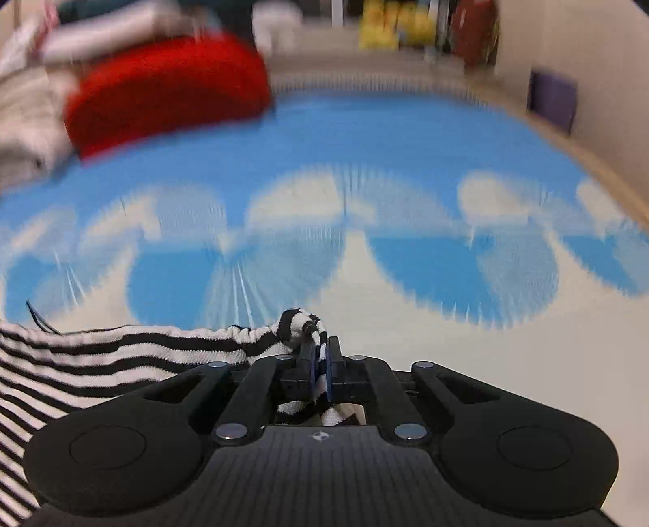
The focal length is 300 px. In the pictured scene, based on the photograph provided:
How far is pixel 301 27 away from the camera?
3.286ft

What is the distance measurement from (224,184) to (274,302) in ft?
0.923

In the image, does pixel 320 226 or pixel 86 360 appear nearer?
pixel 86 360

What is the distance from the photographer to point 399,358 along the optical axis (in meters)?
0.252

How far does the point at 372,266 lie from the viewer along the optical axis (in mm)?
334

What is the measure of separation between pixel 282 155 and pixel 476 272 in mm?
414

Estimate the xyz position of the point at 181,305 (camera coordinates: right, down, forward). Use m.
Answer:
(-0.151, 0.038, 0.303)

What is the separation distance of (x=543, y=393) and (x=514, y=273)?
158mm

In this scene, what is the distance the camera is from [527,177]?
49.5 cm

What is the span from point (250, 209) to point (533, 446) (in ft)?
1.404

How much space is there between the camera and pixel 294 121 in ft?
2.337

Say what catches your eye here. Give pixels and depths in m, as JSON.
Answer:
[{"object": "mat", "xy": [365, 134], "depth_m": 0.629}, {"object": "red folded cloth", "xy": [166, 93], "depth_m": 0.587}, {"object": "striped garment", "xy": [101, 357], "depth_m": 0.185}, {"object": "purple box", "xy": [553, 101], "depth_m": 0.784}]

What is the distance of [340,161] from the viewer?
52.7 centimetres

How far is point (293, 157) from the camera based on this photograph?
0.548 metres

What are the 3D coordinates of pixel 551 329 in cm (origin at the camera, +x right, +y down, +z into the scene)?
(25.0, 6.4, 25.6)

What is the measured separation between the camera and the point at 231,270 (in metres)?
0.338

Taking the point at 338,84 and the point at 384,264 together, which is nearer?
the point at 384,264

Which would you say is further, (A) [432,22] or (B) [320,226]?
(A) [432,22]
